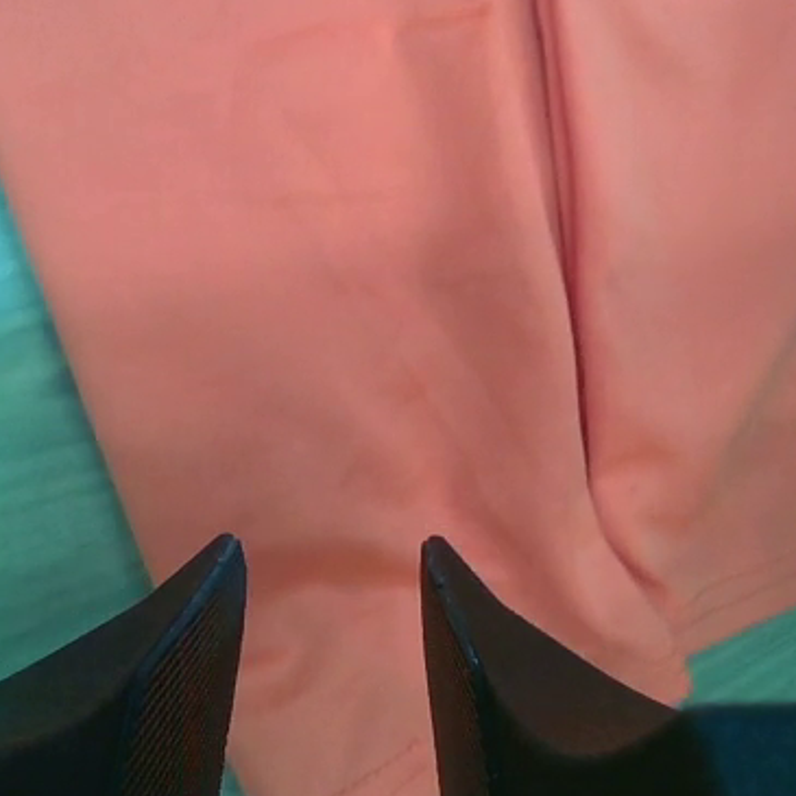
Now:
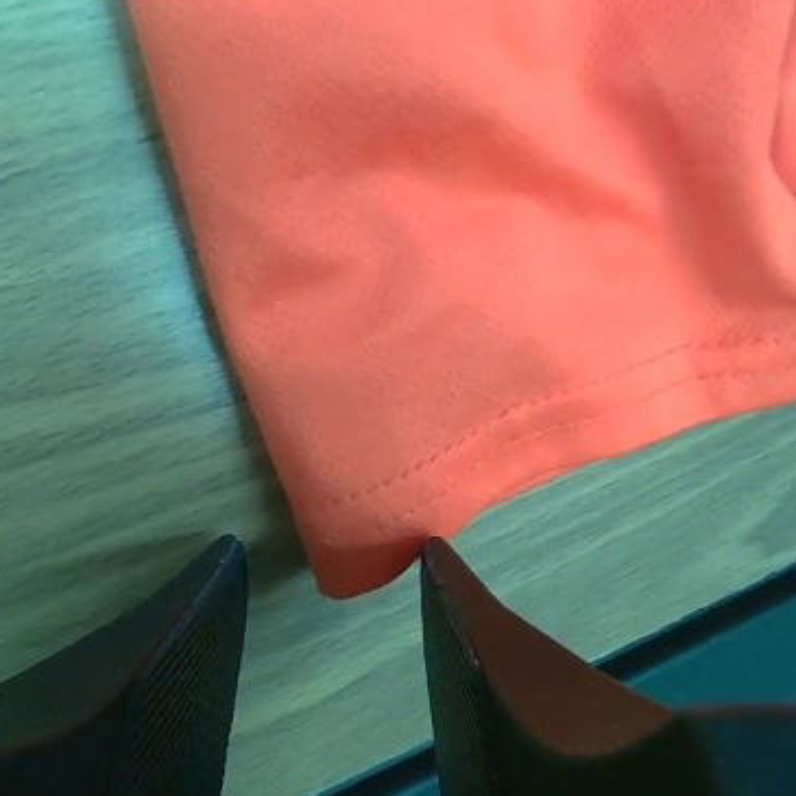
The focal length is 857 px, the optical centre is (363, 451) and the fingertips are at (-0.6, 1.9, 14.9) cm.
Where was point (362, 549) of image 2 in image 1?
out of view
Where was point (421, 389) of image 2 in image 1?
[345, 732]
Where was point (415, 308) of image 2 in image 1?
[333, 675]
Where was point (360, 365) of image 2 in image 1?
[300, 717]
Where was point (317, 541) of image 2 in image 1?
out of view
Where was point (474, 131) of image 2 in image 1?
[364, 554]
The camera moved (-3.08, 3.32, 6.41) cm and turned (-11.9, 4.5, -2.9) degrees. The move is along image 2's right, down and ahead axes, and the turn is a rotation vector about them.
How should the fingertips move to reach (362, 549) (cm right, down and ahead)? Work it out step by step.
In image 1: out of view, so can't triangulate
Estimated depth ~ 14.5 cm
Right of the camera = (x - centre x) * depth / focal length = (362 - 363) * 14.5 / 857 = 0.0 cm
Down from the camera = (y - centre y) * depth / focal length = (549 - 451) * 14.5 / 857 = 1.7 cm
From the fingertips = (right, down, depth) - fingertips = (0.0, 1.7, 14.5) - (-0.6, 1.9, 14.9) = (0.6, -0.2, -0.4) cm
If I closed now, would that point be between the fingertips? yes
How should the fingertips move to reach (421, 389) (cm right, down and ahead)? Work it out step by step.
In image 1: (345, 732)
Lens distortion: small
With the camera's turn undone = (345, 732) rotated by (11.9, -4.5, 2.9) degrees = (270, 543)
Shift in y = 543 - 389 = 154 px
Pixels from centre = 543 - 451 = 92 px
Depth = (focal length * move down - pixels from centre * move ahead) / shift = (857 * 3.32 - 92 * 6.41) / 154 = (2845.24 - 589.72) / 154 = 2255.52 / 154 = 14.6 cm
Right of the camera = (x - centre x) * depth / focal length = (421 - 363) * 14.6 / 857 = 1.0 cm
Down from the camera = (y - centre y) * depth / focal length = (389 - 451) * 14.6 / 857 = -1.1 cm
From the fingertips = (right, down, depth) - fingertips = (1.0, -1.1, 14.6) - (-0.6, 1.9, 14.9) = (1.6, -3.0, -0.3) cm
If I closed now, would that point be between the fingertips? no
